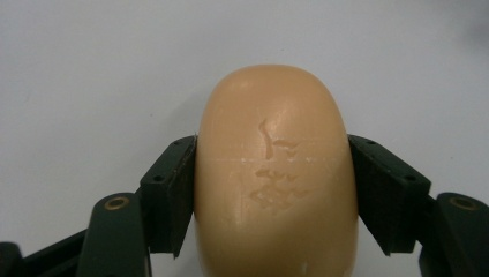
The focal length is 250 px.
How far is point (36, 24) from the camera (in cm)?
17.6
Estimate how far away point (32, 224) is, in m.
0.127
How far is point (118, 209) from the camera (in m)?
0.063
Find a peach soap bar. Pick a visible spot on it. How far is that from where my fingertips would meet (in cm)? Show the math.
Where the fingertips would meet: pixel (265, 155), depth ≈ 11.4 cm
Peach soap bar: pixel (276, 203), depth ≈ 6.8 cm
Ahead = object depth - fingertip depth = 6.8 - 11.4 = -4.6 cm
Right of the fingertips ≈ -0.1 cm
Down from the fingertips ≈ 1.0 cm
Total distance = sqrt(ahead^2 + right^2 + down^2) = sqrt((-4.6)^2 + (-0.1)^2 + 1.0^2) = 4.7 cm
